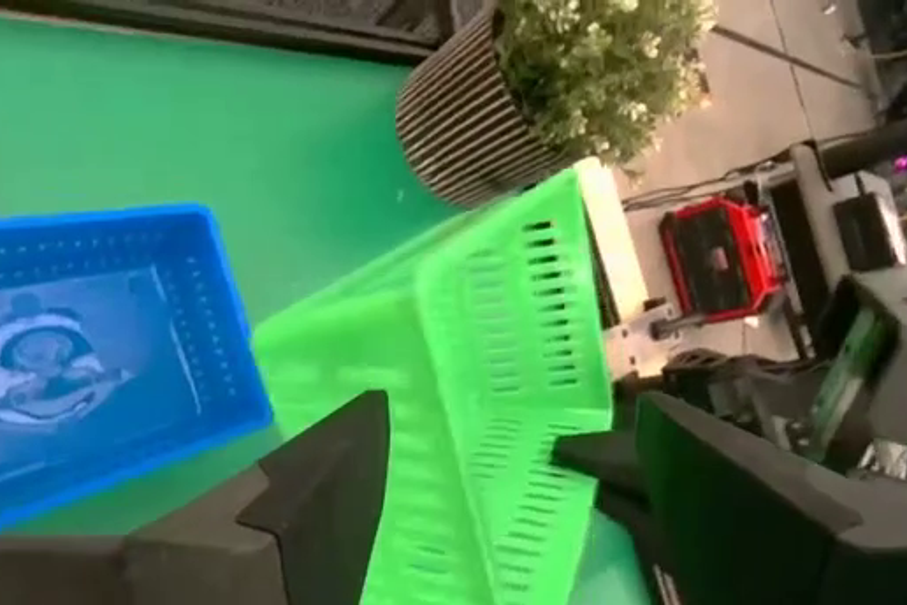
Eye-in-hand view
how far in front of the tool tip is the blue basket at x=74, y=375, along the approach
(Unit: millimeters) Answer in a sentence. Counting only the direction the gripper points, the blue basket at x=74, y=375 is ahead of the jaw tips by 149 mm.
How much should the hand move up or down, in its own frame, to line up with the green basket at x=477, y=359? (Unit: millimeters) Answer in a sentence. The up/down move of the end effector in its own frame that lines it up with the green basket at x=477, y=359 is 66 mm down.
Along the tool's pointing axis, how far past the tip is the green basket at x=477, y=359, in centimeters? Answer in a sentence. The fingertips would come level with the green basket at x=477, y=359 after a forward move of 17.8 cm.
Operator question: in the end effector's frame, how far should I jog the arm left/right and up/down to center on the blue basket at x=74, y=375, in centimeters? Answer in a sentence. Aligning the claw with the blue basket at x=74, y=375 in gripper coordinates takes 19.5 cm left and 6.2 cm down.
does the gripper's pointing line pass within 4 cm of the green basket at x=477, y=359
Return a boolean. False
